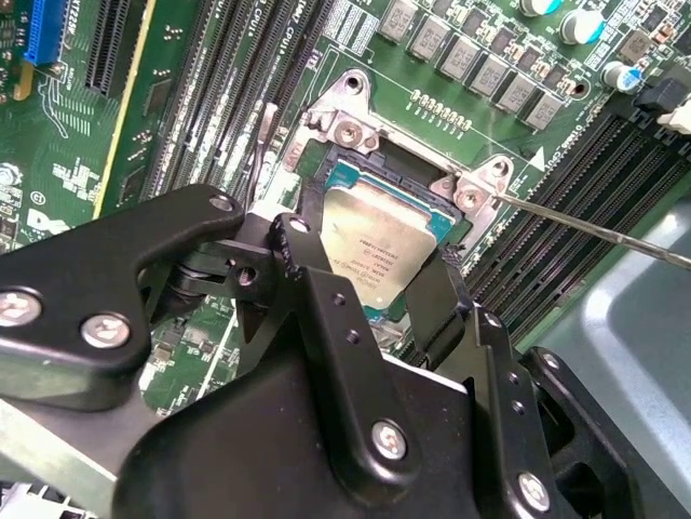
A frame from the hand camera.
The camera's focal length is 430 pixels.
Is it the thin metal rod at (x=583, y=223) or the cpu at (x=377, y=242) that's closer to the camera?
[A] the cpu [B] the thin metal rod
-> B
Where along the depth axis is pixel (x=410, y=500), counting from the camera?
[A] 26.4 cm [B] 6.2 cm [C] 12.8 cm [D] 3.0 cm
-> B
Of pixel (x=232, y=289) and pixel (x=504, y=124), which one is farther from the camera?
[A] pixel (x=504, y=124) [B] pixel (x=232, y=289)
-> A
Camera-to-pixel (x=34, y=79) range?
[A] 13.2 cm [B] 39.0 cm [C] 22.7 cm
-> A
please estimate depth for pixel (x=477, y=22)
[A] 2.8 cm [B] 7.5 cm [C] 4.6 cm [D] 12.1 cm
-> D
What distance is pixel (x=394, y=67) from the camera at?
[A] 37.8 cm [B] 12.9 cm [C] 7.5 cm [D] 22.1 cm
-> B
